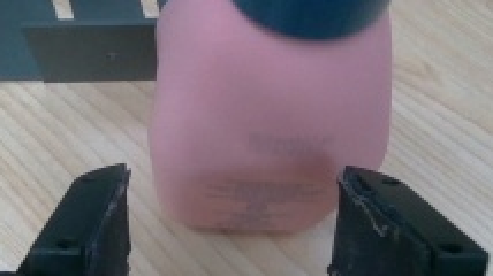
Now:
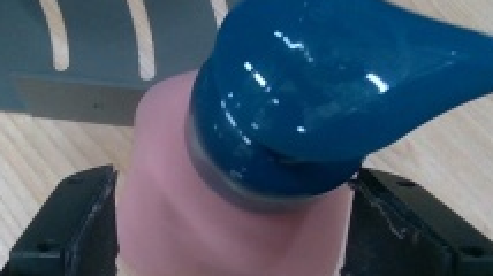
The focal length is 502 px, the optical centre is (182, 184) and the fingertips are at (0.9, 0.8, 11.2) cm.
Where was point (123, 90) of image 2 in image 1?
[136, 29]
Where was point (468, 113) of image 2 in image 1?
[481, 29]
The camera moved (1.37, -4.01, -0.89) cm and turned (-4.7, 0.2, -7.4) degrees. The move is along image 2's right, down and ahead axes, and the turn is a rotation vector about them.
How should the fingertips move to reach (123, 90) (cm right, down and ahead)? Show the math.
In image 1: (136, 29)
Lens distortion: small
With the camera's turn undone = (136, 29) rotated by (4.7, -0.2, 7.4) degrees = (157, -22)
Shift in y = -22 − 90 = -112 px
Pixels from centre = -22 − 184 = -206 px
Depth = (focal length × move down − pixels from centre × move ahead) ÷ shift = (502 × (-4.01) − (-206) × (-0.89)) ÷ (-112) = (-2013.02 − 183.34) ÷ (-112) = -2196.36 ÷ (-112) = 19.6 cm
Right of the camera = (x − centre x) × depth ÷ focal length = (123 − 182) × 19.6 ÷ 502 = -2.3 cm
Down from the camera = (y − centre y) × depth ÷ focal length = (90 − 184) × 19.6 ÷ 502 = -3.7 cm
Offset = (right, down, depth) − fingertips = (-2.3, -3.7, 19.6) − (0.9, 0.8, 11.2) = (-3.2, -4.5, 8.4) cm
Between the fingers? no
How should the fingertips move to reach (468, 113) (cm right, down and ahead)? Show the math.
In image 1: (481, 29)
Lens distortion: small
With the camera's turn undone = (481, 29) rotated by (4.7, -0.2, 7.4) degrees = (507, 24)
Shift in y = 24 − 113 = -89 px
Pixels from centre = 24 − 184 = -160 px
Depth = (focal length × move down − pixels from centre × move ahead) ÷ shift = (502 × (-4.01) − (-160) × (-0.89)) ÷ (-89) = (-2013.02 − 142.4) ÷ (-89) = -2155.42 ÷ (-89) = 24.2 cm
Right of the camera ≈ 14.0 cm
Down from the camera ≈ -3.5 cm
Offset = (right, down, depth) − fingertips = (14.0, -3.5, 24.2) − (0.9, 0.8, 11.2) = (13.1, -4.3, 13.0) cm
Between the fingers? no
